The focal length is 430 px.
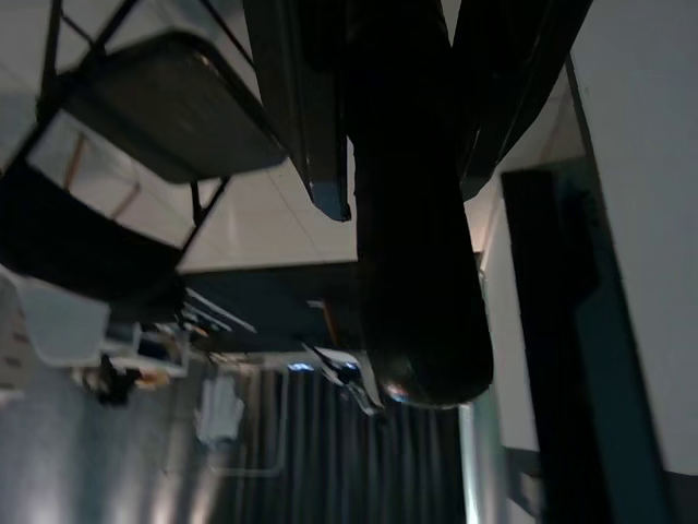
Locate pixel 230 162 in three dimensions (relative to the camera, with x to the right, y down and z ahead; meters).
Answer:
(-0.271, -0.243, 0.964)

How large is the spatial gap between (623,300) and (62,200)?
3.335 ft

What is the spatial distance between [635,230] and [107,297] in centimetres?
99.7

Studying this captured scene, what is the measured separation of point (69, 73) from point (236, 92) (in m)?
0.29

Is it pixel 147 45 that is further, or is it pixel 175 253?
pixel 175 253

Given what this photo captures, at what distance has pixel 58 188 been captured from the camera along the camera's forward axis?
0.81 meters

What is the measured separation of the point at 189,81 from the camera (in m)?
0.76

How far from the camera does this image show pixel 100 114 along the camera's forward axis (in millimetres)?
844

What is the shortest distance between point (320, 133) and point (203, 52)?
764 mm

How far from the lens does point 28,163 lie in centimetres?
75.6

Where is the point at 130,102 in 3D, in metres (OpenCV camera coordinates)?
(-0.422, -0.321, 0.814)

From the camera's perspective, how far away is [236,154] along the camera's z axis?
938mm

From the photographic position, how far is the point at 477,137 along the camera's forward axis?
0.08 m

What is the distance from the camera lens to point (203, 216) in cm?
103.3

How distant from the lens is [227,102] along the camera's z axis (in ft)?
2.62

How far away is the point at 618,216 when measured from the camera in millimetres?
688

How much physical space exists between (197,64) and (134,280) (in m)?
0.48

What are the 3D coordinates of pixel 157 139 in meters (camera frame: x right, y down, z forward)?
(-0.408, -0.276, 0.901)

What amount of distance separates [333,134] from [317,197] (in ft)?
0.06
